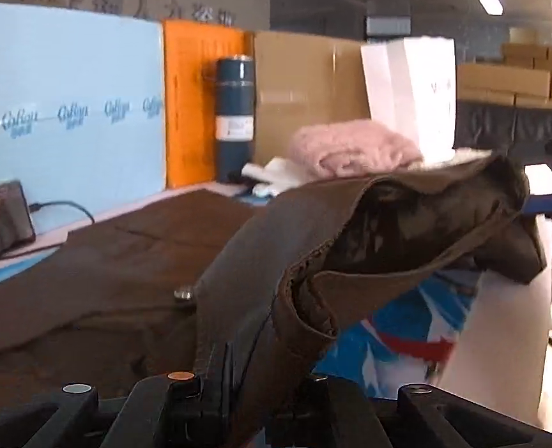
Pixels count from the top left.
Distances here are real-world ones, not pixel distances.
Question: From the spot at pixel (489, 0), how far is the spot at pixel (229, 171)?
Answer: 570.3 cm

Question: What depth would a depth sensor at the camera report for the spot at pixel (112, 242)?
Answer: 42.1 cm

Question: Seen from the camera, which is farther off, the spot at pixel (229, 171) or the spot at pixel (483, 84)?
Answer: The spot at pixel (483, 84)

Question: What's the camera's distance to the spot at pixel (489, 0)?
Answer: 502.4 cm

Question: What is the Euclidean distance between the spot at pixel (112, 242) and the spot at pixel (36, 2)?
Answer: 409.5 cm

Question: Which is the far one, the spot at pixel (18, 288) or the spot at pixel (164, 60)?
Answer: The spot at pixel (164, 60)

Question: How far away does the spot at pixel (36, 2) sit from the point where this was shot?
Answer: 345.9 cm

